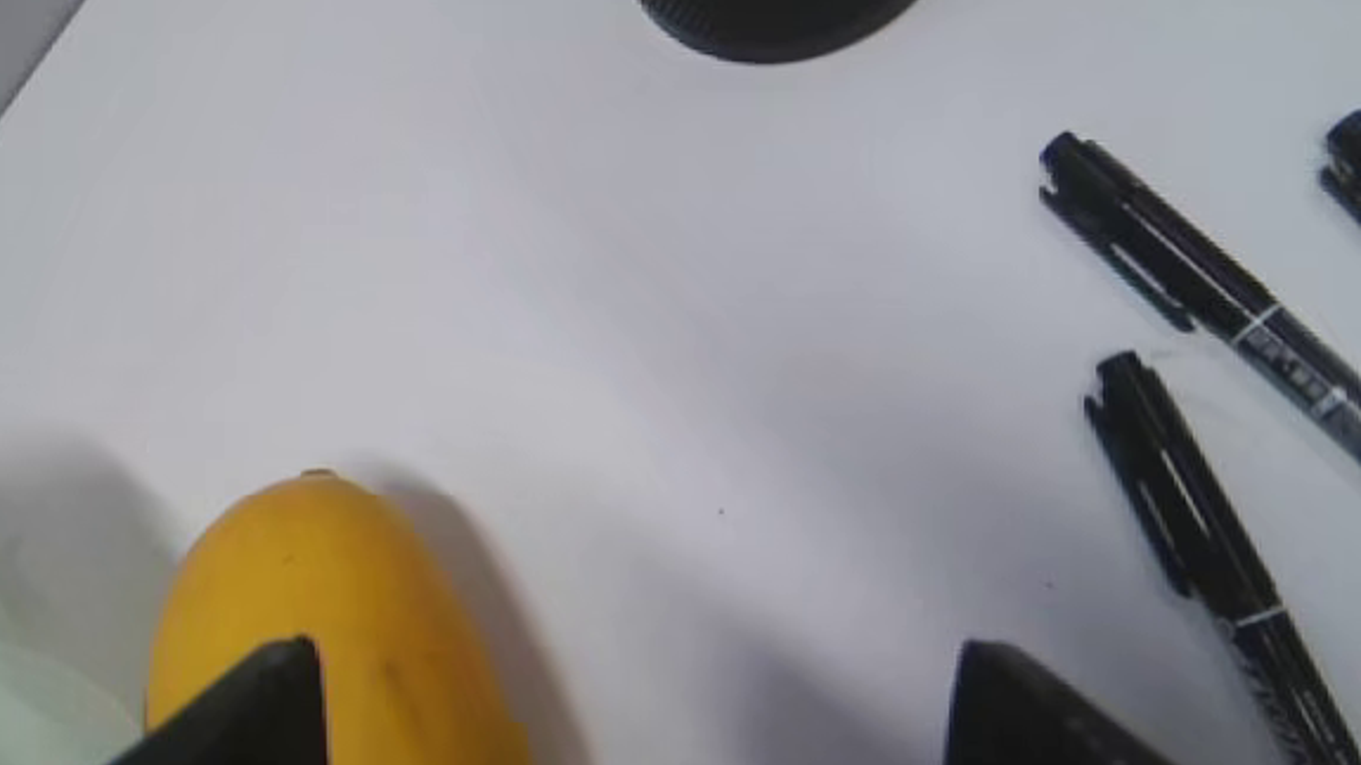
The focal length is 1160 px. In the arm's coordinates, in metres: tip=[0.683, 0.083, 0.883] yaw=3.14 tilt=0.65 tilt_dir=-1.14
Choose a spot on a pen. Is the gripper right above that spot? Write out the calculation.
Pen: pixel (1163, 256)
Where the gripper would land: (792, 700)
Offset right in the picture ≈ 0.070 m
Offset up in the picture ≈ 0.079 m
Picture right, in the arm's axes = (cos(yaw), sin(yaw)) = (cos(3.14), sin(3.14)) = (-1.000, 0.002)
Picture up, in the arm's axes = (-sin(yaw), cos(yaw)) = (-0.002, -1.000)
Move = offset right × picture right + offset up × picture up = 0.070 × (-1.000, 0.002) + 0.079 × (-0.002, -1.000) = (-0.070, -0.079) m
Target = tip + move = (0.683, 0.083) + (-0.070, -0.079) = (0.613, 0.004) m
Distance to move = √((-0.070)² + (-0.079)²) = 0.106 m
Lined up (within 0.02 m)? 0.106 ≥ 0.02, so no
